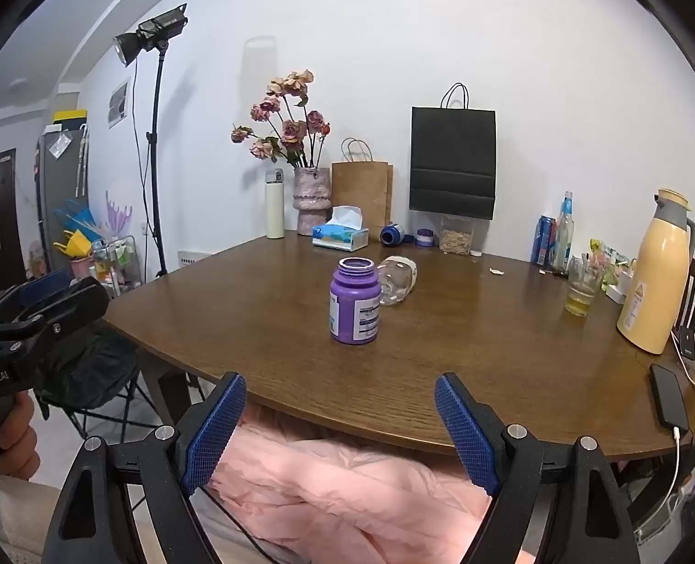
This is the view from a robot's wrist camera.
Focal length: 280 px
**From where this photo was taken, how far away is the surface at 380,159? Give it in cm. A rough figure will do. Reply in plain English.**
The distance from the camera to the surface at 380,159 is 88 centimetres.

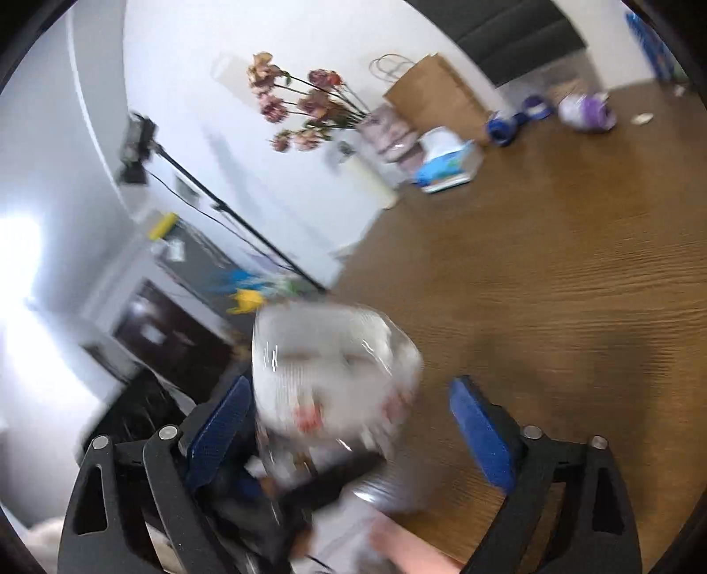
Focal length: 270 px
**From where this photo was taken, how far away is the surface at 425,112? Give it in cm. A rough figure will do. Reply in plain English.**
The distance from the camera to the surface at 425,112 is 55 centimetres.

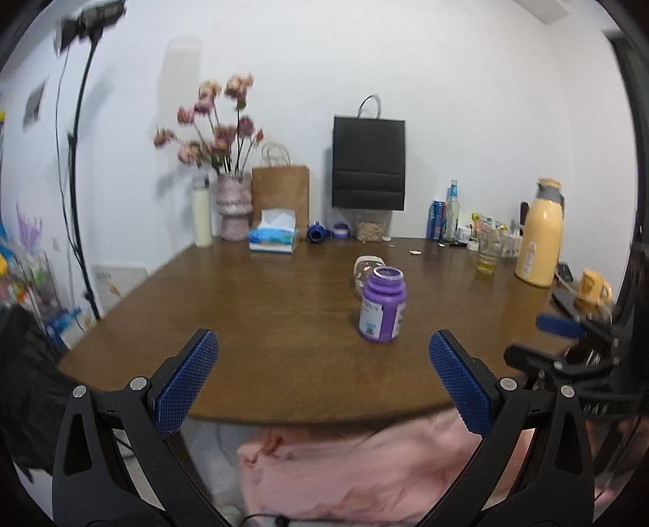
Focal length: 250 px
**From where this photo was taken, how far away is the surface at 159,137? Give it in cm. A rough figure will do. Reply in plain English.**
The distance from the camera to the surface at 159,137 is 63 centimetres.

